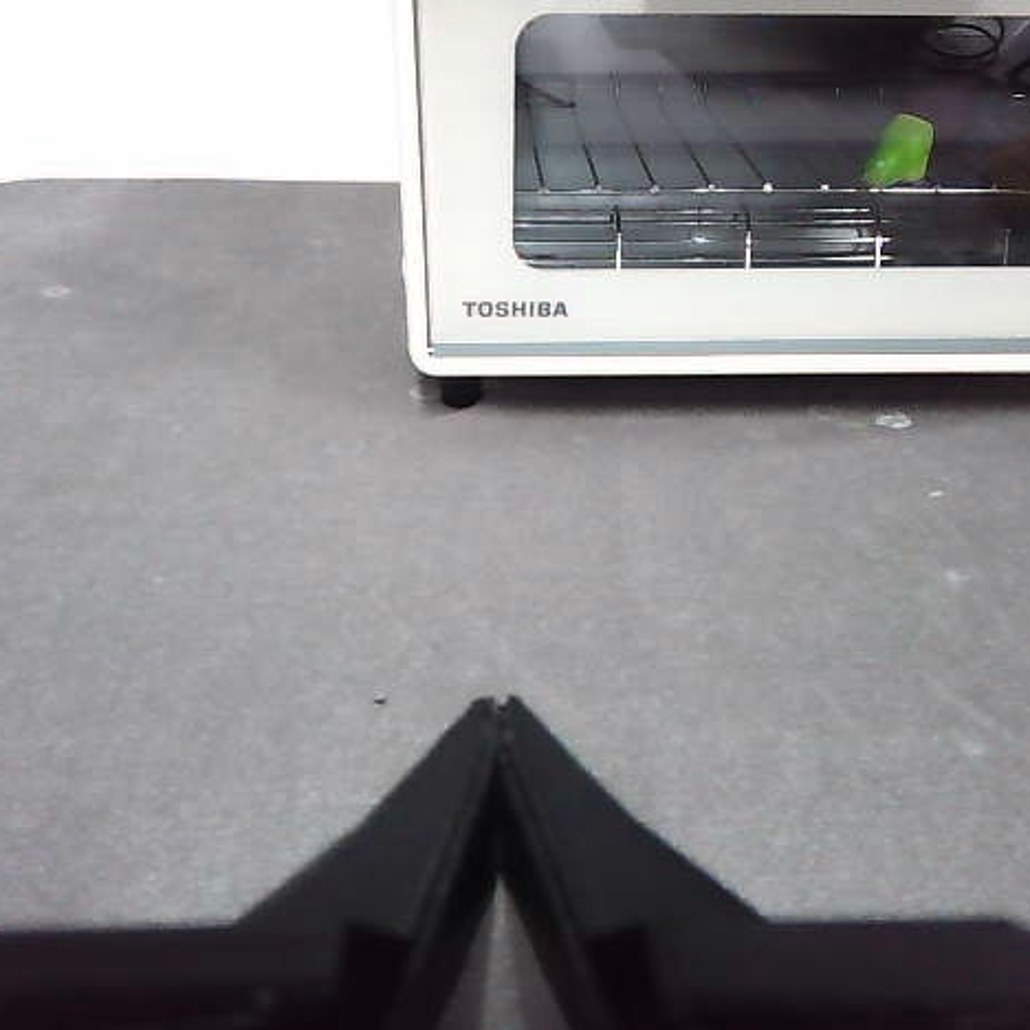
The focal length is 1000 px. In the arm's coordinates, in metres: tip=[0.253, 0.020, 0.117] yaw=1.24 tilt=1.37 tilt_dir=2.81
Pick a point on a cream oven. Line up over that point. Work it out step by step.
Cream oven: pixel (1004, 251)
Going straight down, the gripper lands: below the picture
Offset right in the picture ≈ 0.196 m
Offset up in the picture ≈ 0.287 m
Picture right, in the arm's axes = (cos(yaw), sin(yaw)) = (cos(1.24), sin(1.24)) = (0.325, 0.946)
Picture up, in the arm's axes = (-sin(yaw), cos(yaw)) = (-0.946, 0.325)
Move = offset right · picture right + offset up · picture up = 0.196 · (0.325, 0.946) + 0.287 · (-0.946, 0.325) = (-0.208, 0.279) m
Target = tip + move = (0.253, 0.020) + (-0.208, 0.279) = (0.045, 0.299) m
Length of the move = √((-0.208)² + 0.279²) = 0.348 m
Lined up already (within 0.02 m)? 0.348 ≥ 0.02, so no
